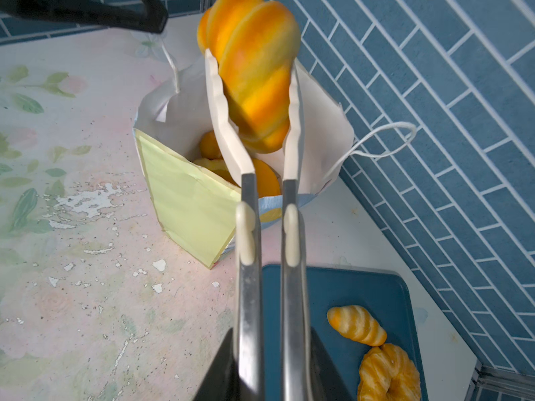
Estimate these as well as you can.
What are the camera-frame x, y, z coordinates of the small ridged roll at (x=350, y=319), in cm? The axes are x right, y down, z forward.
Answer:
(15.7, 19.5, 43.2)
